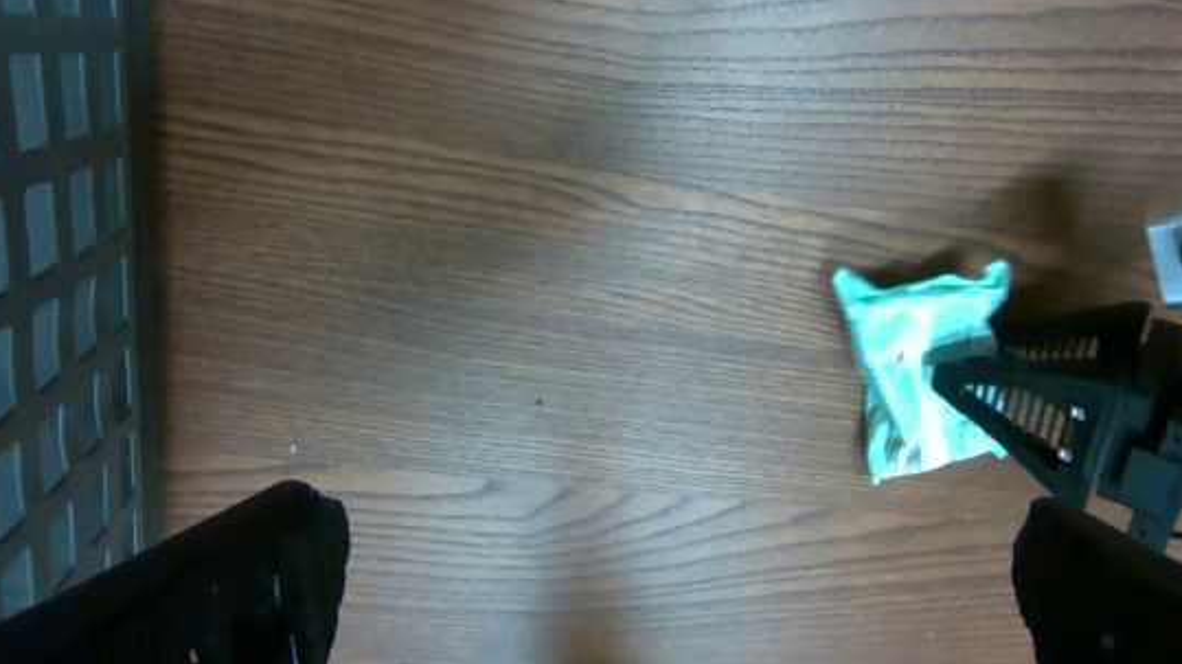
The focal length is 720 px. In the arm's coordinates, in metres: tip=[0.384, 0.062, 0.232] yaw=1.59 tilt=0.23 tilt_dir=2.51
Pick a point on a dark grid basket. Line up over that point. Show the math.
Dark grid basket: at (69, 489)
Where the gripper would land: (600, 206)
Error right in the picture ≈ -0.182 m
Error up in the picture ≈ -0.078 m
Picture right, in the arm's axes = (cos(yaw), sin(yaw)) = (cos(1.59), sin(1.59)) = (-0.019, 1.000)
Picture up, in the arm's axes = (-sin(yaw), cos(yaw)) = (-1.000, -0.019)
Move = error right × picture right + error up × picture up = -0.182 × (-0.019, 1.000) + (-0.078) × (-1.000, -0.019) = (0.081, -0.181) m
Target = tip + move = (0.384, 0.062) + (0.081, -0.181) = (0.465, -0.119) m
Distance to move = √(0.081² + (-0.181)²) = 0.198 m
Already lined up (within 0.02 m)? 0.198 ≥ 0.02, so no
